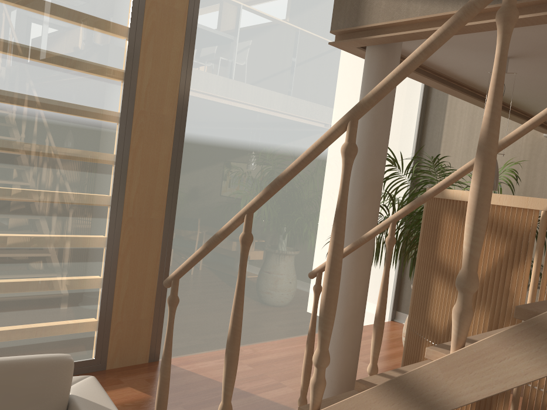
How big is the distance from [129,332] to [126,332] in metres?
0.03

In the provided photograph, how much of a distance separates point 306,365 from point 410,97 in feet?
14.0

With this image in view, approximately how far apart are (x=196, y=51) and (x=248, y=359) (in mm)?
2623

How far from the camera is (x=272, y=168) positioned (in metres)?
4.84

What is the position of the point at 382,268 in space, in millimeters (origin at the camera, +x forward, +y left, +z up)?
(6278, -1318, -769)

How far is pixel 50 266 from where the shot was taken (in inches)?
139

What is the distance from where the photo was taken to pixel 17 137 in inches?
129

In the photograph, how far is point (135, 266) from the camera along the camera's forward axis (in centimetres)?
397

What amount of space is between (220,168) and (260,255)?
3.10 ft

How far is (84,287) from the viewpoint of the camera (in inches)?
146

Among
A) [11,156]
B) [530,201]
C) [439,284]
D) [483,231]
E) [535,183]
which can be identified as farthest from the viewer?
[535,183]

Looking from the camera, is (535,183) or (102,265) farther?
(535,183)

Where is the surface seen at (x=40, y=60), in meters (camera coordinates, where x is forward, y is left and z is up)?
(3.33, 1.49, 0.93)

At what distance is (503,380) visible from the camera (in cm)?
117

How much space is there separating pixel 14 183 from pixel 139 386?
1639 millimetres

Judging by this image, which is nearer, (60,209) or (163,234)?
(60,209)

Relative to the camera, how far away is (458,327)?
1.27m

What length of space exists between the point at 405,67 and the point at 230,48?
3.15m

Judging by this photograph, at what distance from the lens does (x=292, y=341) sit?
5.19m

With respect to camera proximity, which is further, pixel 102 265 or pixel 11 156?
pixel 102 265

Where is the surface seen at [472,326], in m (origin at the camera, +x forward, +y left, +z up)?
(2.41, -0.92, -0.56)

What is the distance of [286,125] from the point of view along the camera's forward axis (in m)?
4.90

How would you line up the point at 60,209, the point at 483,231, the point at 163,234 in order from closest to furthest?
1. the point at 483,231
2. the point at 60,209
3. the point at 163,234
